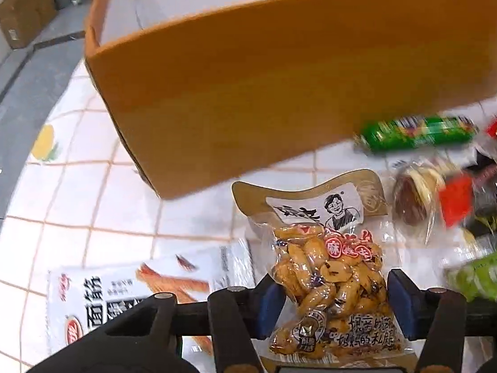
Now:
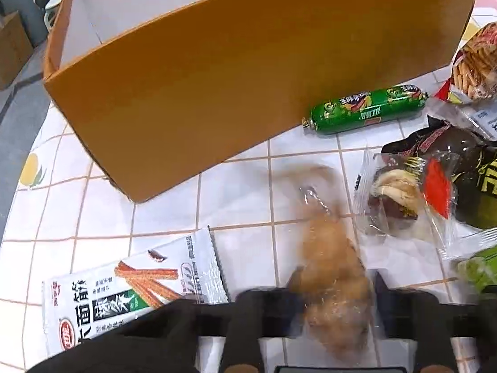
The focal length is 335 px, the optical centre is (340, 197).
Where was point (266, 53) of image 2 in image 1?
[337, 65]
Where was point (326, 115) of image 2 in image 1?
[380, 137]
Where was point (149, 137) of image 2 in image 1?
[194, 135]
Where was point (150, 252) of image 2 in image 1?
[178, 257]
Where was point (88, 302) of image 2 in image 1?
[101, 303]
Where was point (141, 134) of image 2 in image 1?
[186, 130]
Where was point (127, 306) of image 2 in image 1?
hidden
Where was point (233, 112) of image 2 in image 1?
[288, 121]
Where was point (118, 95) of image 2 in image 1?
[170, 85]
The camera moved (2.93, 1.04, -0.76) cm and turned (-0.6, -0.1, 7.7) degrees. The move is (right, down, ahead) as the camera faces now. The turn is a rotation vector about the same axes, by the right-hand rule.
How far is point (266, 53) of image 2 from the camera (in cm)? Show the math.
Same point in image 1: (337, 65)
Lens distortion: too large to triangulate
Depth ≈ 16.5 cm
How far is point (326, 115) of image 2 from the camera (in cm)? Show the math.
Same point in image 1: (380, 137)
Lens distortion: small
Without the rotation = (380, 137) rotated by (0.6, 0.1, -7.7) degrees = (372, 128)
Disparity in x = 372 − 326 = 46 px
Pixels from centre = 372 − 340 = 32 px
Depth = (focal length × move right − pixels from centre × move ahead) / disparity = (335 × 2.93 − 32 × (-0.76)) / 46 = (981.55 − (-24.32)) / 46 = 1005.87 / 46 = 21.9 cm
